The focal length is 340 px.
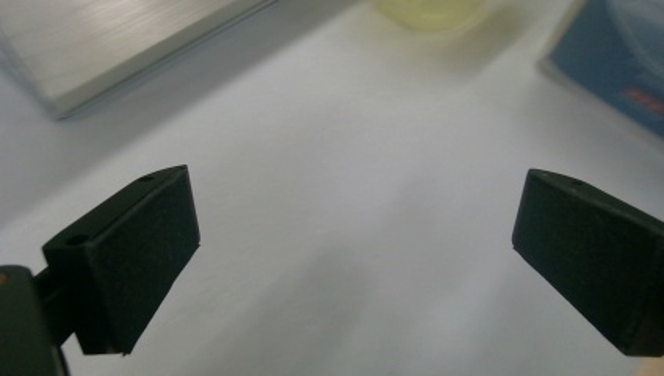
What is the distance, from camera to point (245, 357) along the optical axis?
129 mm

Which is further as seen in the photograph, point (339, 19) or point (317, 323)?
point (339, 19)

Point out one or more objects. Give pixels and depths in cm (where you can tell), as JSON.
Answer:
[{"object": "tub", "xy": [429, 11]}, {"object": "box", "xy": [619, 54], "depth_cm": 16.7}]

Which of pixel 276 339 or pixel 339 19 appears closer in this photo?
pixel 276 339

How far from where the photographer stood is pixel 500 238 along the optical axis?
152mm

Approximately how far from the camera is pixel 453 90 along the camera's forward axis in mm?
194

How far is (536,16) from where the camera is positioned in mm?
225

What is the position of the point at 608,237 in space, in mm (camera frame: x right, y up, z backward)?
(57, -10, -69)

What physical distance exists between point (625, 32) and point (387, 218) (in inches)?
5.65

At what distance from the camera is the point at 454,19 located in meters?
0.224

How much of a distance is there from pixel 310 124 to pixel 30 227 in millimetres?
141

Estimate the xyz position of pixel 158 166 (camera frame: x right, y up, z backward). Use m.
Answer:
(-0.088, 0.011, -0.172)

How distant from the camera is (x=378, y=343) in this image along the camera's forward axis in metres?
0.131

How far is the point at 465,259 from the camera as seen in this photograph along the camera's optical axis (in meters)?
0.147

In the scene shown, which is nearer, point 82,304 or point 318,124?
point 82,304

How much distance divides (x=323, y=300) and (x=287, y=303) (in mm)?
15

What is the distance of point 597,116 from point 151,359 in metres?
0.246

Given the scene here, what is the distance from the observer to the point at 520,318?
0.135 meters
